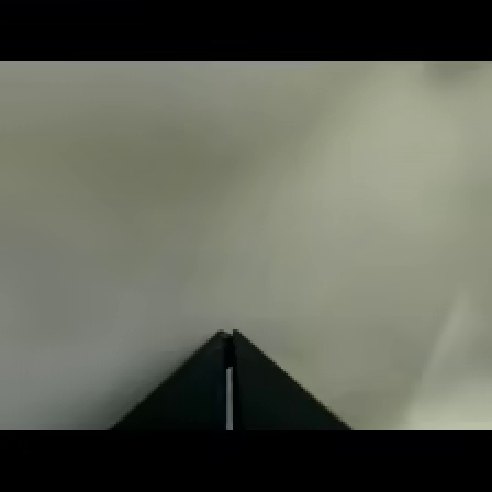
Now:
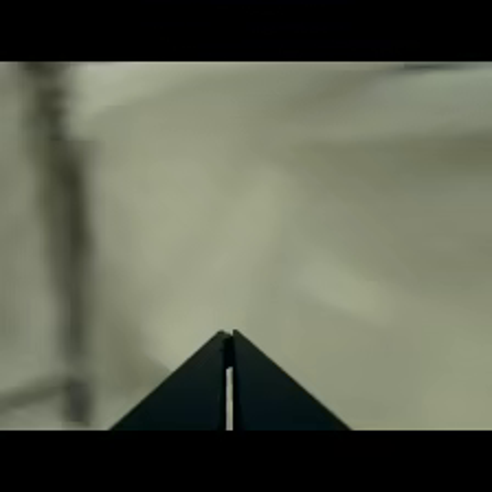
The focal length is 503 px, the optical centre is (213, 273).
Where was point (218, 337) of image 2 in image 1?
on the gripper
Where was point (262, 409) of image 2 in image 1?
on the gripper
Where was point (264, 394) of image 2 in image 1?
on the gripper
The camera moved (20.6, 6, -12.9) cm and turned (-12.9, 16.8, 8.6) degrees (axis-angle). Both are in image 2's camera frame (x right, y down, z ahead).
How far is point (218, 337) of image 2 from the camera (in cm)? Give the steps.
Same point in image 1: it moves with the camera, so can't triangulate
Depth ~ 18.8 cm
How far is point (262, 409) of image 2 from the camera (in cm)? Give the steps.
Same point in image 1: it moves with the camera, so can't triangulate
Depth ~ 13.0 cm
